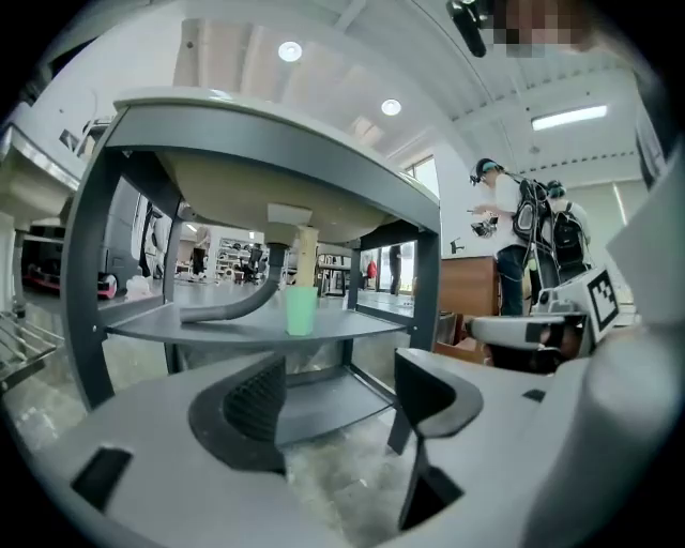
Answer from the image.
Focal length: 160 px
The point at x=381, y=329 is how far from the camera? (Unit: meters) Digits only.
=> 0.382
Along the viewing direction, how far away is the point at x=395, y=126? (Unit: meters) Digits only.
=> 3.832
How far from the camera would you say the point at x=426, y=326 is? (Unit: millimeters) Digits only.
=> 374
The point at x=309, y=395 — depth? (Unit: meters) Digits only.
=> 0.434
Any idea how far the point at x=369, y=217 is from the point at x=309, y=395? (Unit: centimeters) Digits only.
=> 54.5
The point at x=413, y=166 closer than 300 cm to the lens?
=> No.
